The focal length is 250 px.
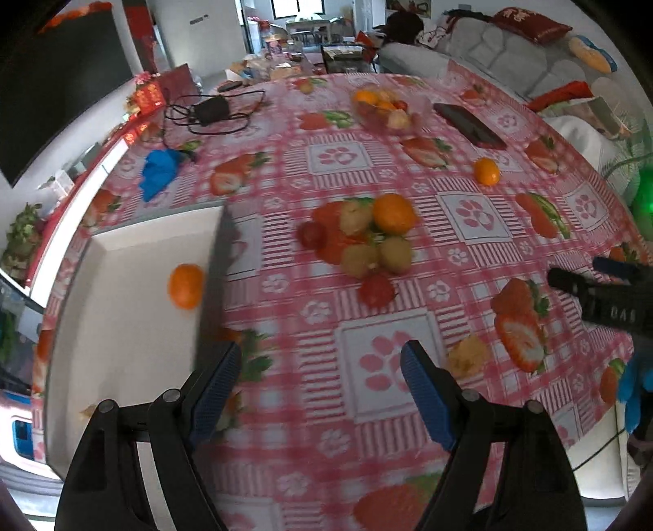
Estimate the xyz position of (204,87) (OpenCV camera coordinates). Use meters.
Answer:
(-1.658, -2.736, 2.531)

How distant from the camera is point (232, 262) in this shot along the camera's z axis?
0.212 metres

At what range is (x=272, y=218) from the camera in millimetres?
233

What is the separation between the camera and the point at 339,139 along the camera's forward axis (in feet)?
0.992

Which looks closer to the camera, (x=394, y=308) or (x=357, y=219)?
(x=394, y=308)

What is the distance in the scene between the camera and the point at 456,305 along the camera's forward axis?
17.3cm

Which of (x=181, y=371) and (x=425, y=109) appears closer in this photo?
(x=181, y=371)

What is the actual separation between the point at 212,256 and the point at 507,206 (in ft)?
1.021

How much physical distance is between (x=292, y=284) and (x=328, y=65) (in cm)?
96.2

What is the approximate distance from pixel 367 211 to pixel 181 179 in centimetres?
26.6

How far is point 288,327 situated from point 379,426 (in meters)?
0.093

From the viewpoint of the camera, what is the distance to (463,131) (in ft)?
1.013

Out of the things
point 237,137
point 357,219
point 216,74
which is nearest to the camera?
point 357,219

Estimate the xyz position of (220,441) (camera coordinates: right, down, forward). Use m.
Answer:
(-0.069, 0.113, 0.137)

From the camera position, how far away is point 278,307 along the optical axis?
18.6cm

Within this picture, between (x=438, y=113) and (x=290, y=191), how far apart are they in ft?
1.133

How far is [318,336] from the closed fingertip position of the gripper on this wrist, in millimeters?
42

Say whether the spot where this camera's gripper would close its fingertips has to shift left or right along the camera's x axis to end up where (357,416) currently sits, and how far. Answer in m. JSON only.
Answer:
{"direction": "right", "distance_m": 0.024}

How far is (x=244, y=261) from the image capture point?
21.1cm

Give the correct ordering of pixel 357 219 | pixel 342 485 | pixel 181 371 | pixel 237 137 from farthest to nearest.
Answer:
pixel 237 137 > pixel 357 219 > pixel 181 371 > pixel 342 485

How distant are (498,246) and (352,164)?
184mm

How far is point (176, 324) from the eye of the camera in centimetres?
18.1

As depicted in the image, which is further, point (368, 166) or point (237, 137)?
point (237, 137)

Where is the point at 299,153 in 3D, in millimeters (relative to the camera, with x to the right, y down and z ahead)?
(-26, -159, 291)

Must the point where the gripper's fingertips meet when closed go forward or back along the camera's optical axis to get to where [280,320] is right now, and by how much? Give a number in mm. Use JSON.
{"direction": "forward", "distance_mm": 50}

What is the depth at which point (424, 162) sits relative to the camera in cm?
26.7

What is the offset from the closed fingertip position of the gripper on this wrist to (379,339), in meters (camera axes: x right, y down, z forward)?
(0.042, 0.007, 0.037)
